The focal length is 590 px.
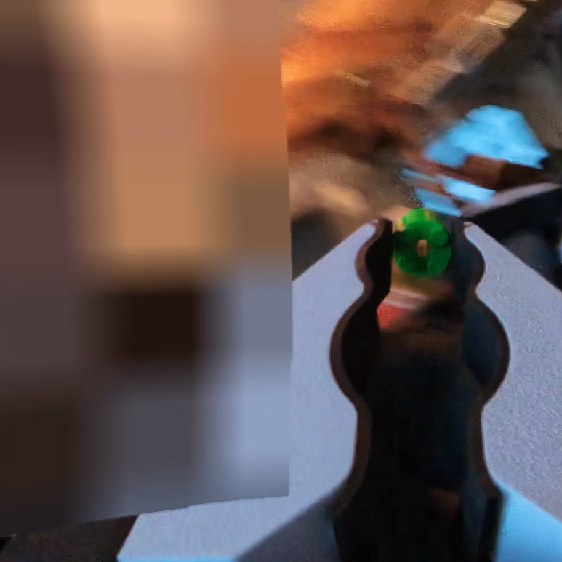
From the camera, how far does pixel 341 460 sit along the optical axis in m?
0.075

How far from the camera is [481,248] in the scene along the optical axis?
0.367ft

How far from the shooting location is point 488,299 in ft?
0.319

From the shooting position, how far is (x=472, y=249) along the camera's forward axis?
113 millimetres
